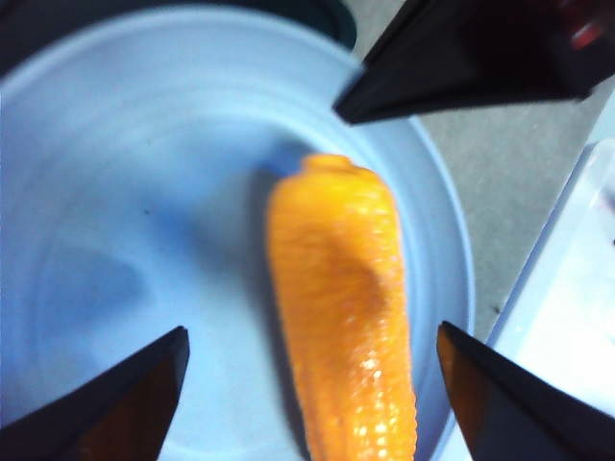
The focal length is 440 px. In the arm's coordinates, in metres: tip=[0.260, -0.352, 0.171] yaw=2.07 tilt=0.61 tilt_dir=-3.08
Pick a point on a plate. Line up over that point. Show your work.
Plate: at (155, 127)
Spot straight below the gripper: (277, 329)
Error right in the image ≈ -0.051 m
Error up in the image ≈ 0.080 m
Image right, in the arm's axes = (cos(yaw), sin(yaw)) = (cos(2.07), sin(2.07)) = (-0.479, 0.878)
Image up, in the arm's axes = (-sin(yaw), cos(yaw)) = (-0.878, -0.479)
Move = error right * image right + error up * image up = -0.051 * (-0.479, 0.878) + 0.080 * (-0.878, -0.479) = (-0.046, -0.083) m
New position = tip + move = (0.260, -0.352) + (-0.046, -0.083) = (0.214, -0.435) m
Length of the move = sqrt((-0.046)^2 + (-0.083)^2) = 0.095 m
Lined up before the move (within 0.02 m)? 0.095 >= 0.02, so no
